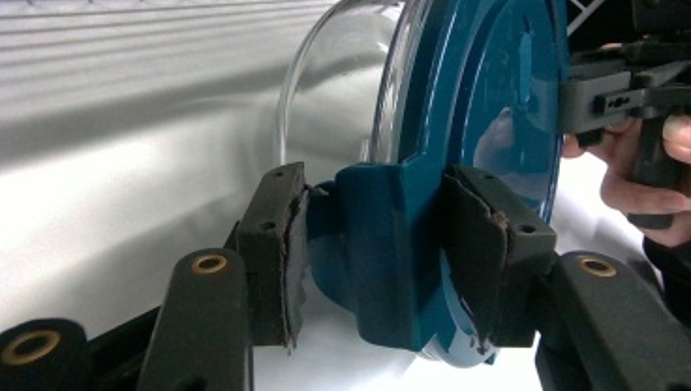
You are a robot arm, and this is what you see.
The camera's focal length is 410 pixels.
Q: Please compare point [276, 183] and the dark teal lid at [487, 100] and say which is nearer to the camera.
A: point [276, 183]
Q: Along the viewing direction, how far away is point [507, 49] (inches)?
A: 5
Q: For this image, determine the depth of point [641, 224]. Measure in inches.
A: 10
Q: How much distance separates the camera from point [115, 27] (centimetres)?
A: 19
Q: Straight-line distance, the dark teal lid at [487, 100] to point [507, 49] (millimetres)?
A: 21
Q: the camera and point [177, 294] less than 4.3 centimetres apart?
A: no
